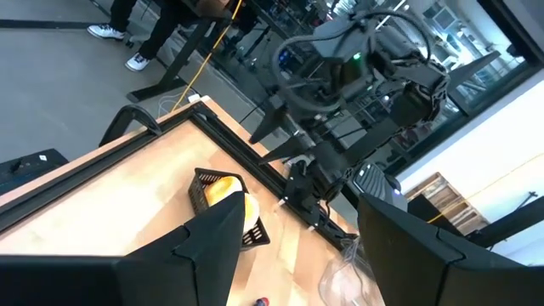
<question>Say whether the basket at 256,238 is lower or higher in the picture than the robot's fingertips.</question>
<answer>lower</answer>
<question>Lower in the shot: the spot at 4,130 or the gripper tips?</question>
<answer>the gripper tips</answer>
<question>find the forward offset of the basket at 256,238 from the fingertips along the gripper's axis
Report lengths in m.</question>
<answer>approx. 0.323 meters</answer>
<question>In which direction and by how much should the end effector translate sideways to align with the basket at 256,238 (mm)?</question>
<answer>45 millimeters left</answer>
